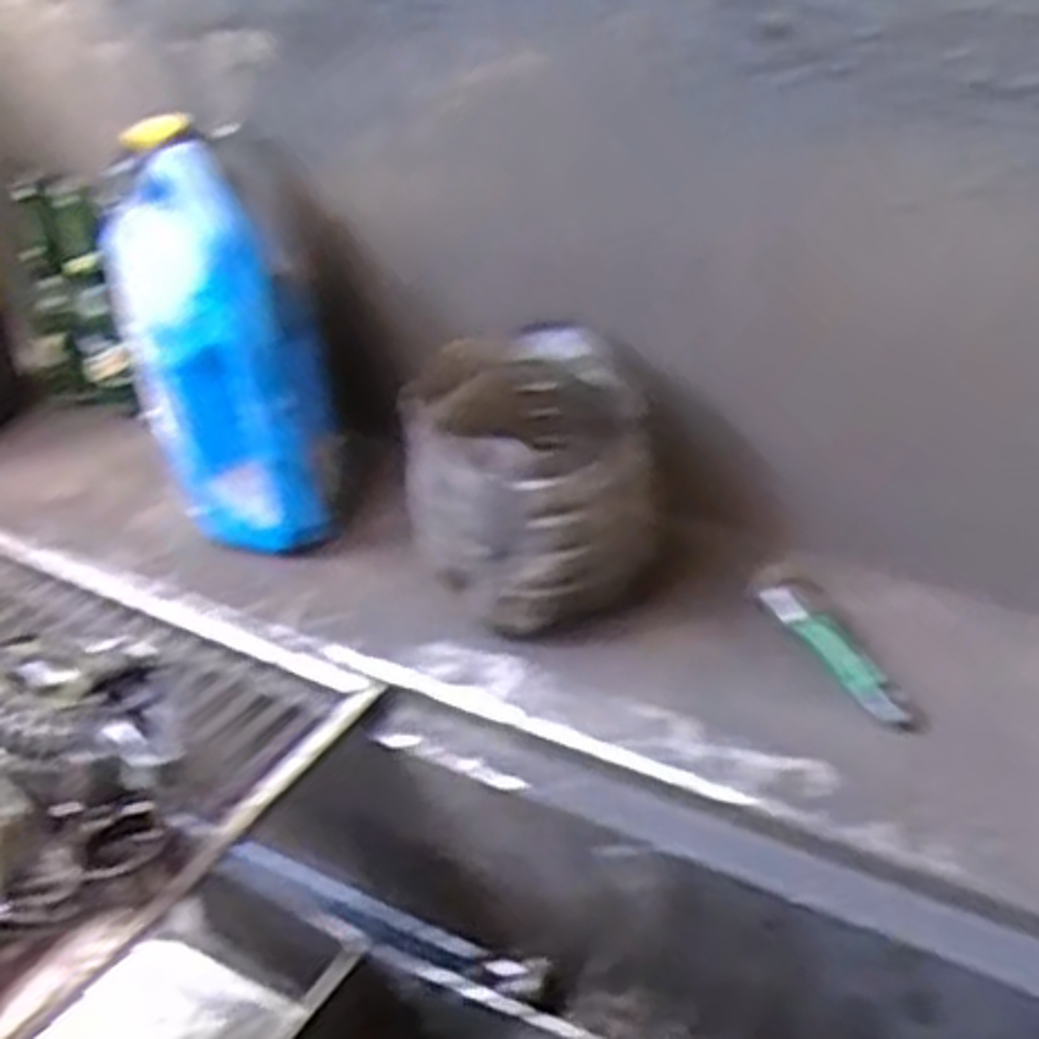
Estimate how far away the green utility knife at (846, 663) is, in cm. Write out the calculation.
Edge pixels: (772, 580), (915, 728)
Real span across the line of sight ≈ 13.4 cm
Apparent span = √((915 − 772)² + (728 − 580)²) = 206 px
Focal length ≈ 1330 px
Depth = focal length × real span / apparent span = 1330 × 13.4 / 206 = 86.5 cm
